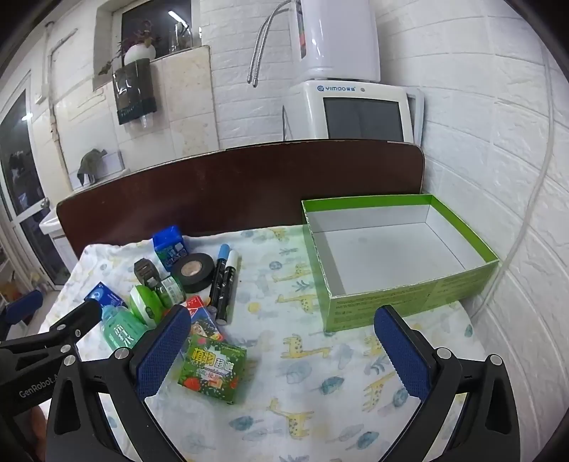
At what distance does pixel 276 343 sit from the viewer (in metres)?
0.234

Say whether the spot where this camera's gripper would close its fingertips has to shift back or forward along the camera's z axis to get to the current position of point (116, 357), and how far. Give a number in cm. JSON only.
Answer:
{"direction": "back", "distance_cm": 7.4}

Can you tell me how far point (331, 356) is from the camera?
21.3cm

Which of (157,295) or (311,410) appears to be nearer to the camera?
(311,410)

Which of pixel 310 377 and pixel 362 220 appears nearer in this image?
pixel 310 377

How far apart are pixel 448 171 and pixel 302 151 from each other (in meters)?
0.271

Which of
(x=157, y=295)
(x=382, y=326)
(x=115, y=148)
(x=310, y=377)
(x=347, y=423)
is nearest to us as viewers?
(x=382, y=326)

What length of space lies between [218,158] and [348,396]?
362mm

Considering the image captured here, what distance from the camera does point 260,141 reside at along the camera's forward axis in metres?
0.792

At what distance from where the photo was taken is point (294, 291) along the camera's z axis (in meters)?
0.297

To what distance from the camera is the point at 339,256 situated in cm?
34.1

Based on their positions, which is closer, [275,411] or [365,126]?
[275,411]

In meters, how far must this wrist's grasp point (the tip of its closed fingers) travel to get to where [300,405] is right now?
0.129

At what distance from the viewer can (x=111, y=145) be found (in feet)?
2.205

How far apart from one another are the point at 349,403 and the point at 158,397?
0.673 feet

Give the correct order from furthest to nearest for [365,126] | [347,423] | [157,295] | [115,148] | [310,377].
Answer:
[115,148], [365,126], [157,295], [310,377], [347,423]

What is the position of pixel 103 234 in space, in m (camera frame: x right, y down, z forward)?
(-0.405, -0.019, 0.371)

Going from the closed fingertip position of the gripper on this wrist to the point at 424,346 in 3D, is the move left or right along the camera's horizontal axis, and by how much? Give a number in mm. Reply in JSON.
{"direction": "right", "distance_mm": 54}

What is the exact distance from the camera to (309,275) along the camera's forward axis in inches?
12.50

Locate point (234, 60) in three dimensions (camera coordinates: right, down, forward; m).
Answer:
(-0.177, -0.669, 0.584)

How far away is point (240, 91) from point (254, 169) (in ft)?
1.861

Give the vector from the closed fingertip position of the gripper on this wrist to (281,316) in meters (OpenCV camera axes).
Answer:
(-0.003, 0.056, 0.135)

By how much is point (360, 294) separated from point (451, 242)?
10.60 inches

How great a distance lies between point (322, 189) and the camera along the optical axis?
36.0cm

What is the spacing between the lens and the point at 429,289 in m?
0.207

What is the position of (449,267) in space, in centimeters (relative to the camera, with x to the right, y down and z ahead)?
(28.2, 4.1, 29.2)

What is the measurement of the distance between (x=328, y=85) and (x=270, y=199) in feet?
0.776
